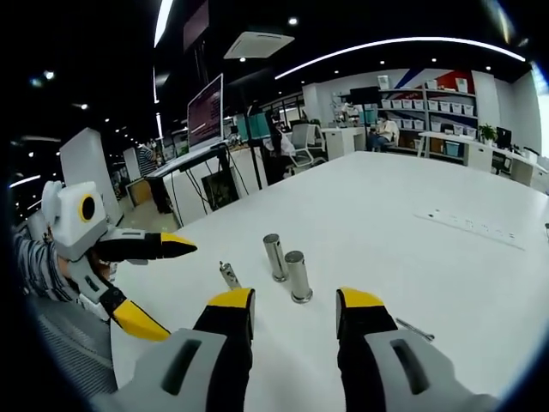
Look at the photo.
| distance the loose cotter pin seen at (416, 328) to the surface at (330, 101) | 6.32 meters |
| dist the surface at (342, 228) to the surface at (308, 342) | 0.21 meters |
| range to the loose cotter pin seen at (416, 328) | 0.12 meters |
| estimated depth of the surface at (419, 95) | 3.09 meters |
